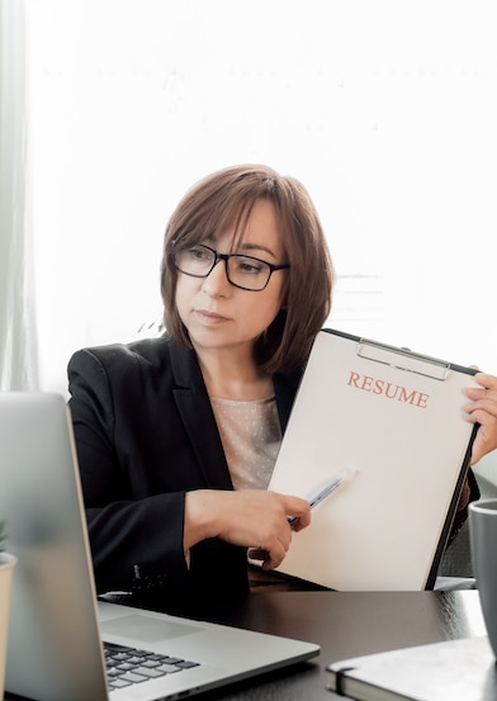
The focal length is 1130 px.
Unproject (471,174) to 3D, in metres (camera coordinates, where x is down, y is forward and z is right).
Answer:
(-0.43, 2.77, 0.54)

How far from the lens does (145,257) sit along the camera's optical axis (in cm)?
266

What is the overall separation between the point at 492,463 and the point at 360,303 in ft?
1.65

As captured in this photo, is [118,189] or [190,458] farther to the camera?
[118,189]

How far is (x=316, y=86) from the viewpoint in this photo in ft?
8.94

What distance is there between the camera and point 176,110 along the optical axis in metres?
2.68

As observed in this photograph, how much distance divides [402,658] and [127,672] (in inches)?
10.4

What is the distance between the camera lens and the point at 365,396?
1.61 meters

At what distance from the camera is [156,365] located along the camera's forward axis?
1.80 meters

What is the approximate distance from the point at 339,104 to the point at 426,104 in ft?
0.71

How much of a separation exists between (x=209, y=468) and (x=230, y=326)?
23 cm

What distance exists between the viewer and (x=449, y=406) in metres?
1.57

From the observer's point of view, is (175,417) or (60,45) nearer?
(175,417)

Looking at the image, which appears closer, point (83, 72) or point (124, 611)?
point (124, 611)

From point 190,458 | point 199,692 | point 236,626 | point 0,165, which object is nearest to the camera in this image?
point 199,692

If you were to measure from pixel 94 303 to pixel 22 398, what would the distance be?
1.88m

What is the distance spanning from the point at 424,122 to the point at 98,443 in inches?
56.9

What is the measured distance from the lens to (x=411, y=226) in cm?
276

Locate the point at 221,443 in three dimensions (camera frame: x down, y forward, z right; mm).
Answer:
(140, 1718, -41)

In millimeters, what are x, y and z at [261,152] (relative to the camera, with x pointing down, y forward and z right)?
(-474, 2720, 32)

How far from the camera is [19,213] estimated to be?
2.53m

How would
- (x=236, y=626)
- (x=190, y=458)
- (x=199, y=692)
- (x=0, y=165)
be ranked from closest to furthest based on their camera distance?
(x=199, y=692), (x=236, y=626), (x=190, y=458), (x=0, y=165)

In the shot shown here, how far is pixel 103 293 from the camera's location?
2.65 meters
